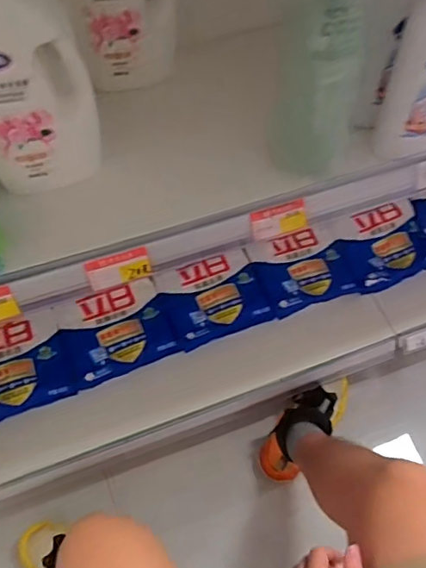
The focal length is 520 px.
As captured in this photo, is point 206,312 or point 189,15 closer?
point 189,15

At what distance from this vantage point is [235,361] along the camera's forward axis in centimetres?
105.8

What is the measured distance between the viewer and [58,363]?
1.016 meters

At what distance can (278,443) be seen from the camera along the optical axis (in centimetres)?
98.0

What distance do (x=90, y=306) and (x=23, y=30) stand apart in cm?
64.0

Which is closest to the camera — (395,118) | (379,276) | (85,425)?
(395,118)

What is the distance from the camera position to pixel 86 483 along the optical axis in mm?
1003

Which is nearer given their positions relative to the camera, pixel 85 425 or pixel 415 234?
pixel 85 425

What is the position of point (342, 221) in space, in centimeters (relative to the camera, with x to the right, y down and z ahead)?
(29.8, -14.0, 118.7)

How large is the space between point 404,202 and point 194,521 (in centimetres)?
84.5

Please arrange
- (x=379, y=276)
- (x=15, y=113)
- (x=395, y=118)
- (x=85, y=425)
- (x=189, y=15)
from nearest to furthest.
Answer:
1. (x=15, y=113)
2. (x=395, y=118)
3. (x=189, y=15)
4. (x=85, y=425)
5. (x=379, y=276)

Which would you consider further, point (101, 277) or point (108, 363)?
point (108, 363)

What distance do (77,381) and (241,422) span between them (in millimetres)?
342

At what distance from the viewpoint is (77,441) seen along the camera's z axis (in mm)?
960

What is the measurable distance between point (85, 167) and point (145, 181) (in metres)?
0.151

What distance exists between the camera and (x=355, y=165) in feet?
2.080

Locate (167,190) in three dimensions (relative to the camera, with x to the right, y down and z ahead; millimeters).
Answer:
(-64, -131, 780)

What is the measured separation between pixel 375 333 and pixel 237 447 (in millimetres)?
391

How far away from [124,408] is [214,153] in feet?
1.698

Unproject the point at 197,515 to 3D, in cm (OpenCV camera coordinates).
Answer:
(-3.2, 45.9, 97.6)

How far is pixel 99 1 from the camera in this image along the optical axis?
0.629 meters

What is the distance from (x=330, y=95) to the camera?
53.6cm

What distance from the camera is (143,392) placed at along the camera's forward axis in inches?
39.80
